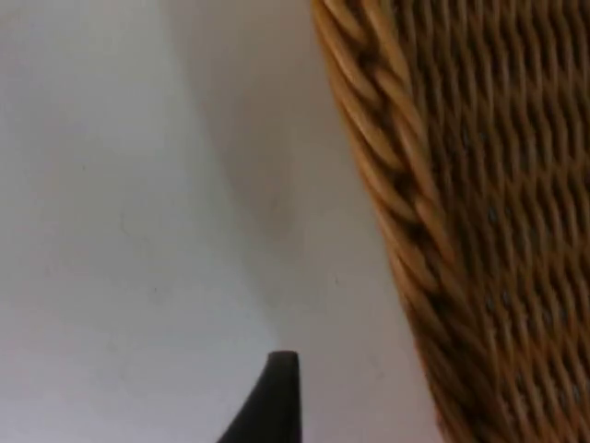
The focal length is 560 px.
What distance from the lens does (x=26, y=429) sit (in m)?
0.166

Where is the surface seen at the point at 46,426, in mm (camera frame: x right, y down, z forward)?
(-74, 57, 167)

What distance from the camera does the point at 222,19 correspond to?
0.178m

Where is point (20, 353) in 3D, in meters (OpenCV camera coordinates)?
(-0.080, 0.035, 0.165)

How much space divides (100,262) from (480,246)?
116 mm

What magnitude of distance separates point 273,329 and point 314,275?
22 mm

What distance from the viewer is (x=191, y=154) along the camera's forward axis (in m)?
0.176

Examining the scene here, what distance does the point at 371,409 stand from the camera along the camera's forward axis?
19.0 centimetres

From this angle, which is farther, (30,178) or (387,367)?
(387,367)

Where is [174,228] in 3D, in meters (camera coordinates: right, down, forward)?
(-0.038, -0.001, 0.175)

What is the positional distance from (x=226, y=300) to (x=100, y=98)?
72 mm

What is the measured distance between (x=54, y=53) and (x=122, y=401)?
10.5cm

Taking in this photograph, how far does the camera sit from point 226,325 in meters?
0.179

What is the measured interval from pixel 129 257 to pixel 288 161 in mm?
58

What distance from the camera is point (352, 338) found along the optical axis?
0.189 meters

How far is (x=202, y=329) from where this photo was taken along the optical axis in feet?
0.581

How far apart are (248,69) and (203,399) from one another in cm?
10.5

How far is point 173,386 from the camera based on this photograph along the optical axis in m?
0.175

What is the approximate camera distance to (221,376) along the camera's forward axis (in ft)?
0.586
